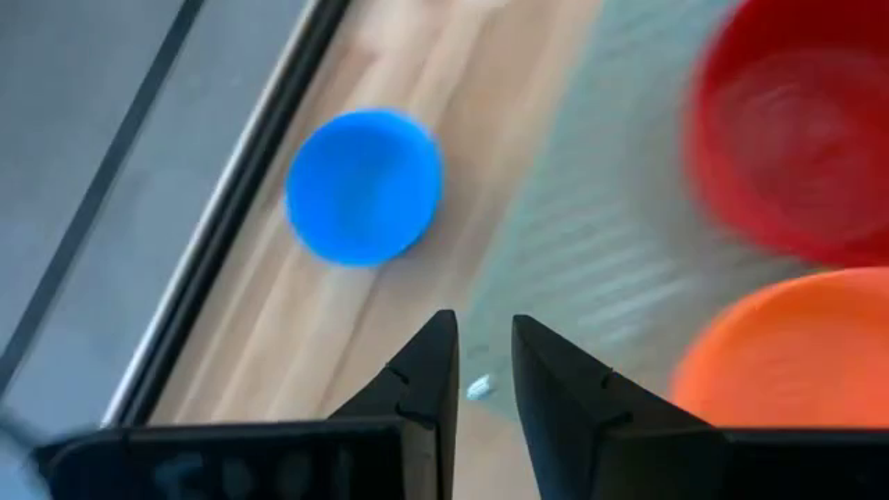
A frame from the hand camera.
Q: If this photo were rotated 180 degrees, which side would the orange bowl at x=785, y=363 be on, left or right?
A: left
Q: If the red bowl at x=788, y=103 were shoved to the left across the picture, would it head toward the edge or the middle?
A: the middle
Q: If you kept only the pixel columns with index above width / 2, would the part of the orange bowl at x=785, y=363 still be visible?
A: yes
Q: If the camera were level and pointing due south, would the red bowl at x=788, y=103 be toward the west or east?
A: west
